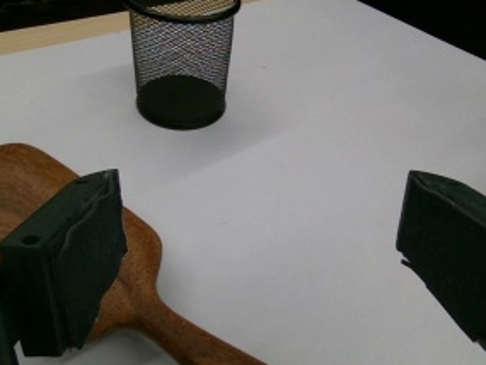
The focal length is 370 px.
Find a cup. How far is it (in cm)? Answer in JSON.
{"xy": [181, 17], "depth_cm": 25.2}
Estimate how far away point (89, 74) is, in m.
0.37
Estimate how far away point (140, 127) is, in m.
0.32
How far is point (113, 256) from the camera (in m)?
0.10
